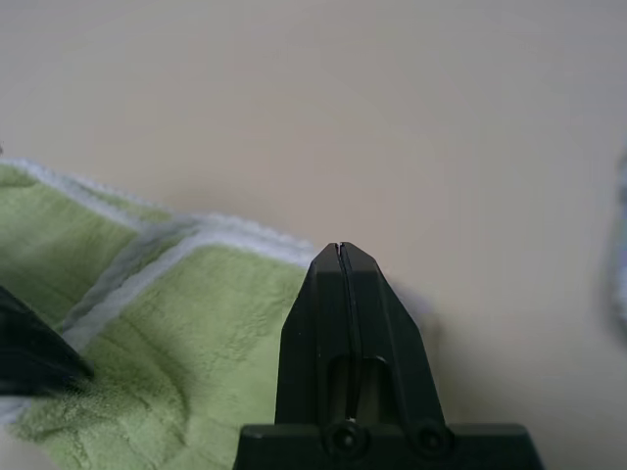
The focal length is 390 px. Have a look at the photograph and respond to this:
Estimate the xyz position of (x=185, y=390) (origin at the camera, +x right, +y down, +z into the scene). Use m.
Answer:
(-0.052, 0.067, 0.164)

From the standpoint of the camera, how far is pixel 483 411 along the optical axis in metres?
0.16

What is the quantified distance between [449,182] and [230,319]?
0.14 metres

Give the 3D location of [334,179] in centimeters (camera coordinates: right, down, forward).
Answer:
(1.6, -3.3, 23.2)

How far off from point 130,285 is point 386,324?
149 millimetres

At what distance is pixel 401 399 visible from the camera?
0.238 ft

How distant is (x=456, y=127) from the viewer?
23.0cm

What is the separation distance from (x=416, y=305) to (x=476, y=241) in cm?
4.6

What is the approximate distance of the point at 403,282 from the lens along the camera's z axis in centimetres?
19.5

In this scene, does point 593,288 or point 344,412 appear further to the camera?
point 593,288

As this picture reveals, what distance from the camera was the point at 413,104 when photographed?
9.64 inches

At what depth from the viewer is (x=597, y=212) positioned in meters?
0.19

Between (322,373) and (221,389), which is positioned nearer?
(322,373)

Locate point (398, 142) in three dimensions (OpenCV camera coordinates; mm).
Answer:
(55, -56, 234)

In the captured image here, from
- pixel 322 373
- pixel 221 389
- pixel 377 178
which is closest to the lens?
pixel 322 373

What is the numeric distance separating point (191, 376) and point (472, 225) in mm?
154

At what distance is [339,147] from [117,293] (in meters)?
0.15

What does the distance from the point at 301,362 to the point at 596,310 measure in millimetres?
157

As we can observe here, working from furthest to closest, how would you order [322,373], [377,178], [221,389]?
[377,178]
[221,389]
[322,373]

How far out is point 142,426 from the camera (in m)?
0.16

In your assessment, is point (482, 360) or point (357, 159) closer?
point (482, 360)

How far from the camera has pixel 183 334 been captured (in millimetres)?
171

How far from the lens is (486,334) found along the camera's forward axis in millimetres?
176
